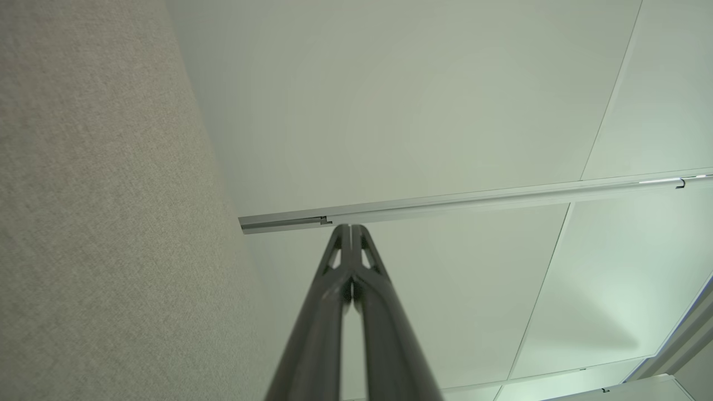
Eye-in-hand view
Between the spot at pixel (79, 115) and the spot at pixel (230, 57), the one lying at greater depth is the spot at pixel (230, 57).
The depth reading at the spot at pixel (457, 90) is 63.3cm.
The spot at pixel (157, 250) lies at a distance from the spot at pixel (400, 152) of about 58.2cm.
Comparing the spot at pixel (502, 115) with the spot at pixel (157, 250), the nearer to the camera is the spot at pixel (157, 250).
